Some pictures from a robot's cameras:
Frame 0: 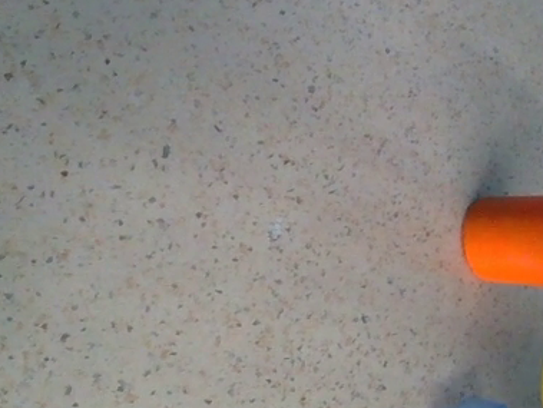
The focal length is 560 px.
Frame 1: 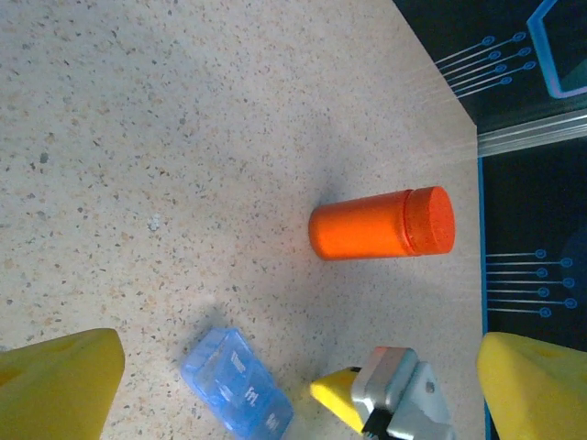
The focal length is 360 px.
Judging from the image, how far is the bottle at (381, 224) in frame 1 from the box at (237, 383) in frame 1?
The box at (237, 383) in frame 1 lies at a distance from the bottle at (381, 224) in frame 1 of about 0.148m.
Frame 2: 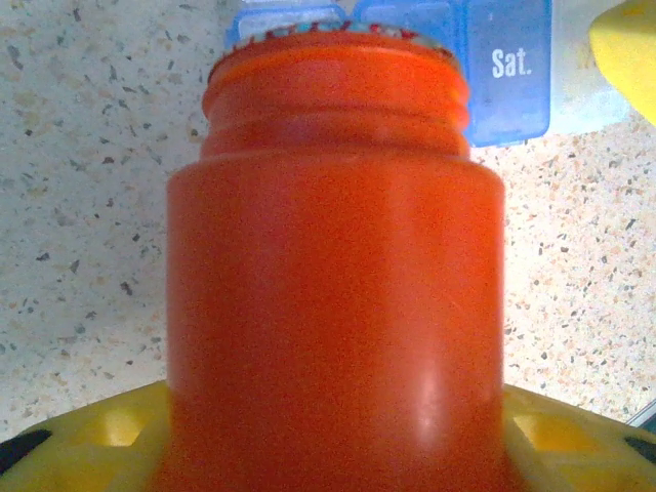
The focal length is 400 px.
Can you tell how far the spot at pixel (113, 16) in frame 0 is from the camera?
The depth of the spot at pixel (113, 16) in frame 0 is 0.207m.
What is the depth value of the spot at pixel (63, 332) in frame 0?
The distance between the lens and the spot at pixel (63, 332) in frame 0 is 0.197m.
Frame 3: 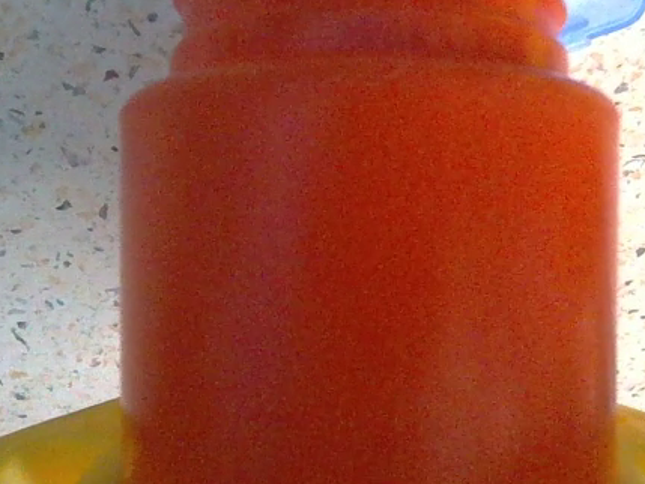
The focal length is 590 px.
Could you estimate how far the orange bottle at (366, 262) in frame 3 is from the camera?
Measured from the camera, the orange bottle at (366, 262) in frame 3 is 0.050m away.
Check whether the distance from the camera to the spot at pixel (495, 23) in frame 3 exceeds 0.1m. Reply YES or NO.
NO
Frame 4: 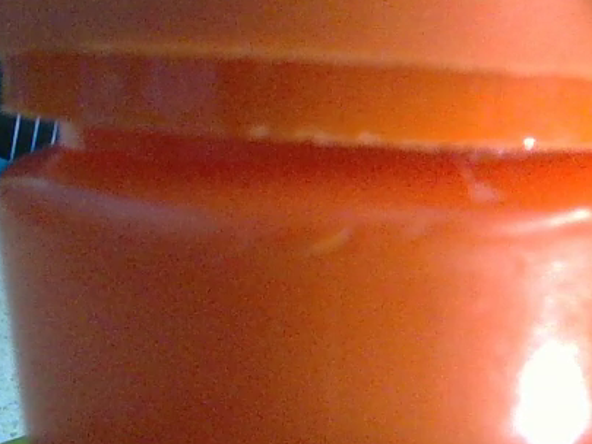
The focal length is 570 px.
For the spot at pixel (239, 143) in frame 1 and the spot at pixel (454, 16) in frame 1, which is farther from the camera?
In terms of distance to the camera, between the spot at pixel (239, 143) in frame 1 and the spot at pixel (454, 16) in frame 1 the larger belongs to the spot at pixel (454, 16) in frame 1.
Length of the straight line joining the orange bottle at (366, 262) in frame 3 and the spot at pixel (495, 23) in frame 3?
Taking depth into account, the orange bottle at (366, 262) in frame 3 and the spot at pixel (495, 23) in frame 3 are 0.026m apart.
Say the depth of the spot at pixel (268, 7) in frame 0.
Along the camera's viewing axis, the spot at pixel (268, 7) in frame 0 is 0.253m out.
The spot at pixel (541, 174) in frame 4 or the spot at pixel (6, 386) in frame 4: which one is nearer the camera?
In the comparison between the spot at pixel (541, 174) in frame 4 and the spot at pixel (6, 386) in frame 4, the closer to the camera is the spot at pixel (541, 174) in frame 4.
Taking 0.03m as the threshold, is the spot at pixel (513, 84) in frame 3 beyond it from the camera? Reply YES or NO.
YES
